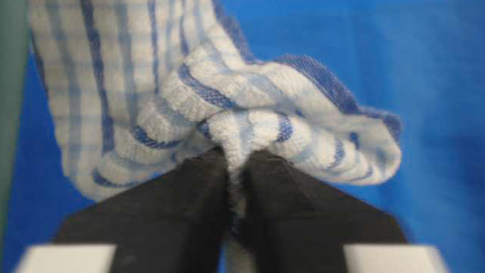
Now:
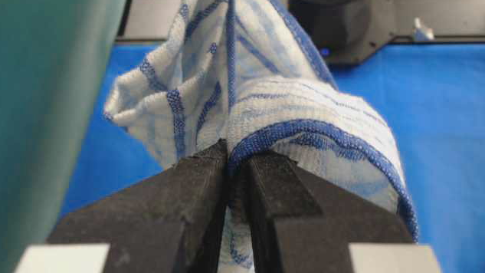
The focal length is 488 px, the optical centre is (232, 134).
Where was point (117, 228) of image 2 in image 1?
on the gripper
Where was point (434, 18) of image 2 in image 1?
out of view
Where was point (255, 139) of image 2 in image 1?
moved
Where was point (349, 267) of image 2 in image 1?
on the gripper
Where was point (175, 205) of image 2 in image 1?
on the gripper
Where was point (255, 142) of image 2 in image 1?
moved
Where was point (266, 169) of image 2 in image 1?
on the gripper
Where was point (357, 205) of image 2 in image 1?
on the gripper
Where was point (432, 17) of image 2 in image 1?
out of view
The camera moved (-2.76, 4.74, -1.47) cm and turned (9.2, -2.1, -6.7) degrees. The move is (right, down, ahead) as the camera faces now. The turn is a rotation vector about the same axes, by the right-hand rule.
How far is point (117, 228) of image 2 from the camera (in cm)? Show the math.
In image 1: it moves with the camera, so can't triangulate
Depth by eye ≈ 9.1 cm
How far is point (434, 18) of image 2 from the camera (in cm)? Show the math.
In image 1: out of view, so can't triangulate
Depth by eye ≈ 65.5 cm
